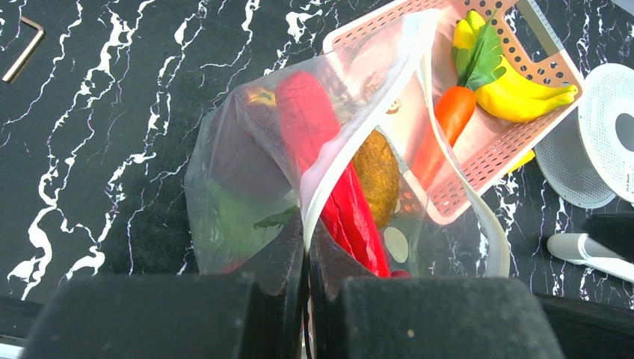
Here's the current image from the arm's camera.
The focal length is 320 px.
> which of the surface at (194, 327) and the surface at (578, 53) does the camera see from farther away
The surface at (578, 53), by depth.
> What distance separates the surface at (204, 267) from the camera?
Maybe 0.299 m.
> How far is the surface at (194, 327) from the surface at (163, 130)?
Best guess: 0.322 m.
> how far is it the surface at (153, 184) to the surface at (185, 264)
It comes to 0.082 m.
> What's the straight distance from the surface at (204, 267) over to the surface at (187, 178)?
Best guess: 0.087 m.
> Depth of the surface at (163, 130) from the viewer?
Depth: 0.315 m.
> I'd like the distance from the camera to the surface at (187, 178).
It's about 0.315 m away.
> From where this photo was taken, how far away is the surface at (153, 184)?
It's roughly 0.305 m from the lens.
